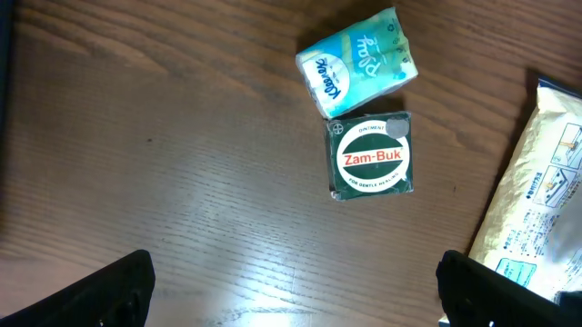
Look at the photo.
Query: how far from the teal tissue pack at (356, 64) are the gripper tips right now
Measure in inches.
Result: Around 6.1 in to the teal tissue pack at (356, 64).
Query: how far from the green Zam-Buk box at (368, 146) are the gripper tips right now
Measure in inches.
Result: Around 5.8 in to the green Zam-Buk box at (368, 146).
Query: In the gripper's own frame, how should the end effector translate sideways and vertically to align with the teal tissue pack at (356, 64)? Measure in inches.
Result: The in-plane displacement from the gripper axis to the teal tissue pack at (356, 64) amounts to 1.7 in right and 1.7 in up.
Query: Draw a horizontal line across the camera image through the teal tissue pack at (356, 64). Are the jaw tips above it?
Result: No.
